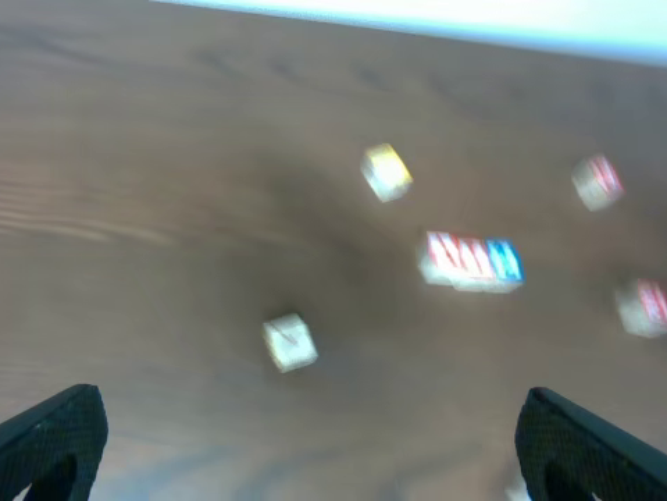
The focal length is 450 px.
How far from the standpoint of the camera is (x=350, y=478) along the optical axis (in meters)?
0.365

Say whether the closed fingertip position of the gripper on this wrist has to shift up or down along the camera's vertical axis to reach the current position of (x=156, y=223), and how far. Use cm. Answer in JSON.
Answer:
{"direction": "up", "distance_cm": 6.0}

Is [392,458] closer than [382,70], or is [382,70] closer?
[392,458]

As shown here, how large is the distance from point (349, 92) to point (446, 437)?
0.393 meters

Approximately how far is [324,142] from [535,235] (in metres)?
0.254

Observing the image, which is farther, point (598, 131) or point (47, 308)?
point (598, 131)

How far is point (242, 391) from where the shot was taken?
376 mm

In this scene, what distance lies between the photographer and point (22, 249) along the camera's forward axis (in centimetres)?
39.0

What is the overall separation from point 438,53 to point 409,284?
0.343 m

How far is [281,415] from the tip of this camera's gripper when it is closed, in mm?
301

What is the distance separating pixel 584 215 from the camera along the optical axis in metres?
0.533

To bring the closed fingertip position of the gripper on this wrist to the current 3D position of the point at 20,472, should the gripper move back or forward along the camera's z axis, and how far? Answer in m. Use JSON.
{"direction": "back", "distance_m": 0.028}

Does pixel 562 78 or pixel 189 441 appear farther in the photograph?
pixel 562 78

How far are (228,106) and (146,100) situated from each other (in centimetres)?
9.0

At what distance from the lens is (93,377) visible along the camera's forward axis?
1.174 feet

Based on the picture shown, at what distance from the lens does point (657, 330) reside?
1.588ft

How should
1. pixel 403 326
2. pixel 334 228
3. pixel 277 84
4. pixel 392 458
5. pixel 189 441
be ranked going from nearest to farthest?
1. pixel 189 441
2. pixel 392 458
3. pixel 403 326
4. pixel 334 228
5. pixel 277 84

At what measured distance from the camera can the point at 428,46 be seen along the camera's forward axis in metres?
0.613

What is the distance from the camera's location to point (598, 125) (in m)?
0.605

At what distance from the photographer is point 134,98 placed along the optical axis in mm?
486

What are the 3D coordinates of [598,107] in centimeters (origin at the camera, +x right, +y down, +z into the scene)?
(35.3, -19.1, 62.0)

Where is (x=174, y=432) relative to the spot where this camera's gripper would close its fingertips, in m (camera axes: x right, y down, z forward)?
(-0.121, 0.111, 0.258)

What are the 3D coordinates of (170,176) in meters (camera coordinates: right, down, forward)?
(-0.167, -0.076, 0.452)

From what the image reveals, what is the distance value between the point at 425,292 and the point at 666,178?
0.376m

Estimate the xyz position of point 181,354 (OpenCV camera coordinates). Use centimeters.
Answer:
(-13.1, 8.9, 38.0)

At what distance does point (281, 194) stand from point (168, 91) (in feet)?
0.596

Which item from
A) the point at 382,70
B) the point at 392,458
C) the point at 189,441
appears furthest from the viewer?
the point at 382,70
